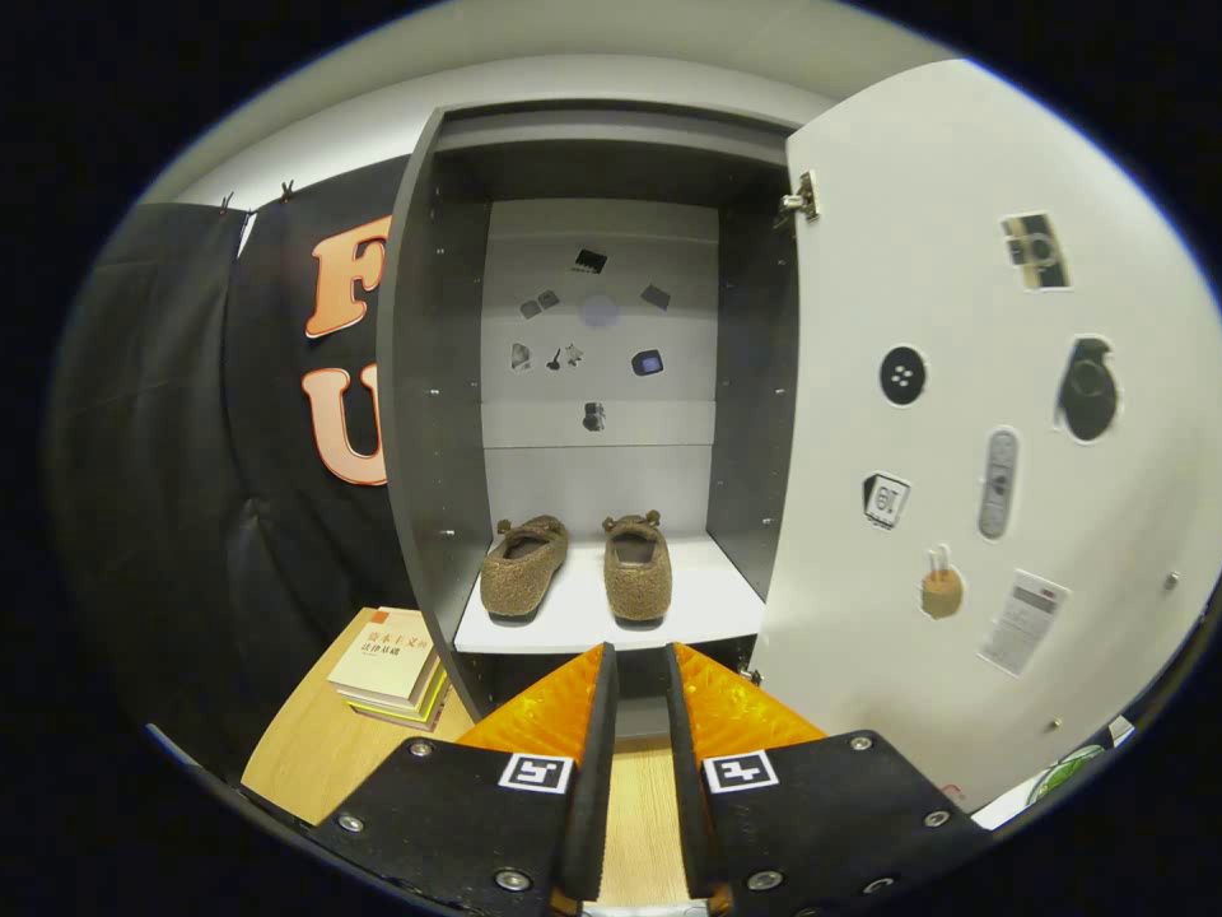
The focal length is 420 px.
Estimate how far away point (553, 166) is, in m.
0.341
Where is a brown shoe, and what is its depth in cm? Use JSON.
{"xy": [634, 543], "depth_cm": 46.9}
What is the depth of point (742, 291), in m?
0.462
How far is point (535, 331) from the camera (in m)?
0.543
